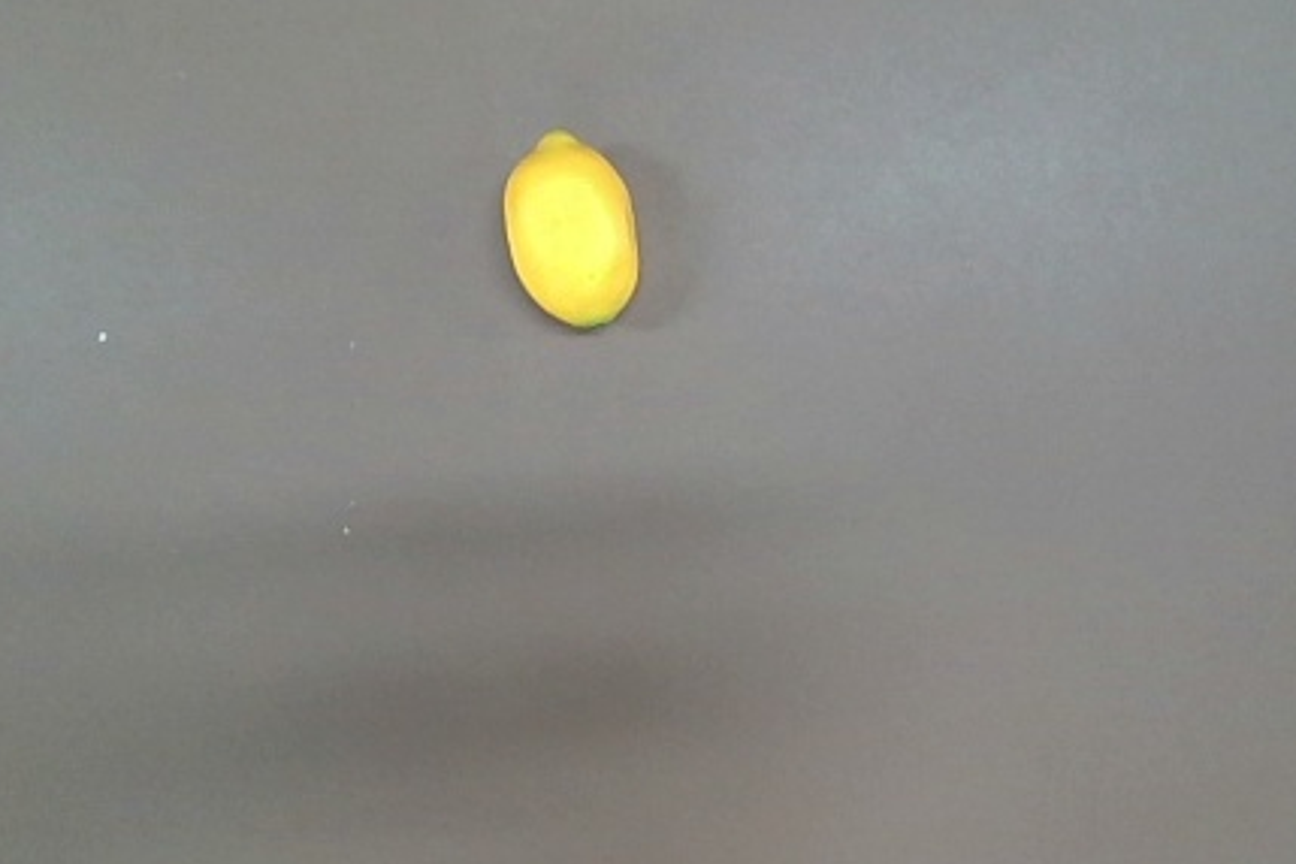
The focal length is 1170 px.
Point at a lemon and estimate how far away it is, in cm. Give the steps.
Position in the image: (566, 200)
Endpoints: (558, 130), (583, 328)
Span in the image = sqrt((583 - 558)^2 + (328 - 130)^2) = 200 px
Actual span ≈ 9.2 cm
Depth = focal length * actual span / span in the image = 1170 * 9.2 / 200 = 53.8 cm
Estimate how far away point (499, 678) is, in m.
0.635
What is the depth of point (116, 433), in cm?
61.7
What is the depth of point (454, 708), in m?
0.638
